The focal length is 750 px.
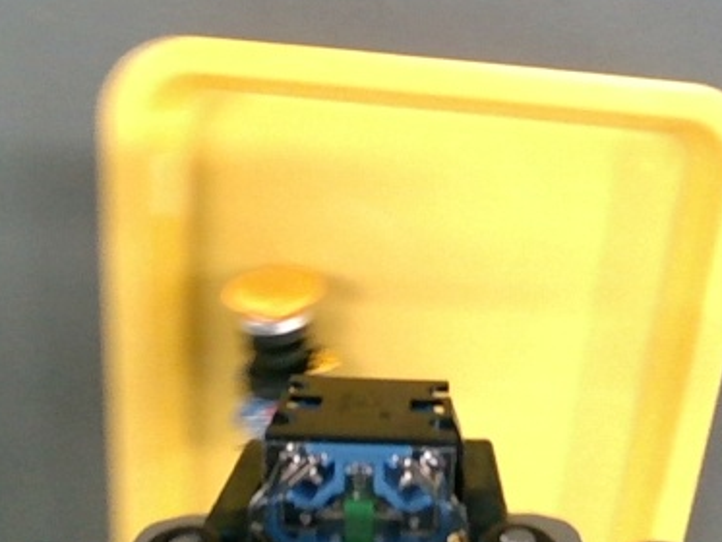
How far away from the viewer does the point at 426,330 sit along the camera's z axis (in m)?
0.353

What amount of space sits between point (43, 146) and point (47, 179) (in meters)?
0.015

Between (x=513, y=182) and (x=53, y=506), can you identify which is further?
(x=53, y=506)

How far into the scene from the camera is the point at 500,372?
0.357 m

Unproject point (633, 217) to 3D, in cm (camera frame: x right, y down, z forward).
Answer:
(12.1, -2.4, 32.6)

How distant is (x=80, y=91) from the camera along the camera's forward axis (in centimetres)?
33.4

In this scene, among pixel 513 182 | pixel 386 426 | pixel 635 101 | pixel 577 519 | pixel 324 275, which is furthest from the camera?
pixel 577 519

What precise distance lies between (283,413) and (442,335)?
0.723ft

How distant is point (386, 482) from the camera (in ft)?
0.415

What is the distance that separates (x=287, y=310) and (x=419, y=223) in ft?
0.230

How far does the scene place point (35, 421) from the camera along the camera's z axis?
0.394 metres

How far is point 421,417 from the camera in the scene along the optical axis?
5.38 inches

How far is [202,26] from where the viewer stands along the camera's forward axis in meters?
0.319

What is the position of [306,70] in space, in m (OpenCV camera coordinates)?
(-0.021, -0.078, 0.290)

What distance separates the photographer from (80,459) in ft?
1.310

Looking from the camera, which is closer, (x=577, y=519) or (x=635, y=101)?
(x=635, y=101)

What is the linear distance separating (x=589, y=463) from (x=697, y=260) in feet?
0.391

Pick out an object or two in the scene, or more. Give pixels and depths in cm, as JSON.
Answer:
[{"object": "tray floor", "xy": [554, 285], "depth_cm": 34.0}]
